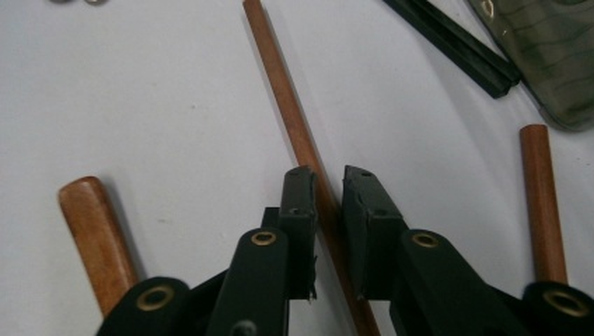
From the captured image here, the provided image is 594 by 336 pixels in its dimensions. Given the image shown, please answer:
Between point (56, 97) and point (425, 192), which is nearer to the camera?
point (425, 192)

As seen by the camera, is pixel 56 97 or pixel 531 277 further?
pixel 56 97

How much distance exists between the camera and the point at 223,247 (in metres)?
0.110

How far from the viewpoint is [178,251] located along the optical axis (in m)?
0.110

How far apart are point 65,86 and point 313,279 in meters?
0.139

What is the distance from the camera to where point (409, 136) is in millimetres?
120

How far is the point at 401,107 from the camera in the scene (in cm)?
12.4

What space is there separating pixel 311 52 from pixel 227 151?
58mm

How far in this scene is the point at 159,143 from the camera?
12.4 cm

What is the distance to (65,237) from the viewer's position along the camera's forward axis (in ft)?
0.371

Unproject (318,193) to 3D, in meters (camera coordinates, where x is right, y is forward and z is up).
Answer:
(0.007, 0.095, -0.008)

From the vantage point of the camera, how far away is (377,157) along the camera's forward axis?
11.8 centimetres

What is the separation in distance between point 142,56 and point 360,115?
102 mm

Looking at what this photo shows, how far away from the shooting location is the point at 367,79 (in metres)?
0.129

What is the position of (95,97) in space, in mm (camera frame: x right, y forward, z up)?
(-88, 132, 31)

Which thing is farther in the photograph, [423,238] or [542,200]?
[542,200]

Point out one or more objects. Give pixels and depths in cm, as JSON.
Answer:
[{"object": "thin wooden stick", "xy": [301, 132], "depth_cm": 12.2}]

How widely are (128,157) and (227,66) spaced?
5.7cm
